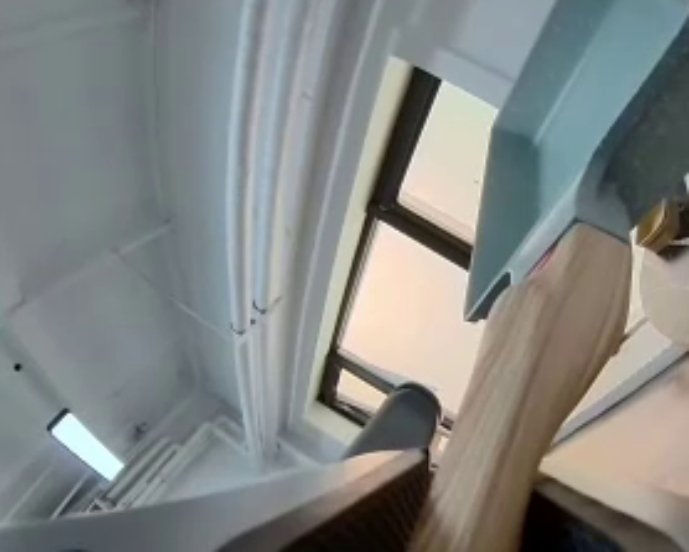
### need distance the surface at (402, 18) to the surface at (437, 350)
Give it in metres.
2.212 m.

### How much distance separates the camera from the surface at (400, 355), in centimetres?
306.3 cm.

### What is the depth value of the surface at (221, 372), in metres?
4.056 m.

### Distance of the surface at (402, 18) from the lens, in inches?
51.9 in.

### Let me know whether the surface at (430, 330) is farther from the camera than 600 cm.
No.

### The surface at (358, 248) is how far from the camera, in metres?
2.527 m.

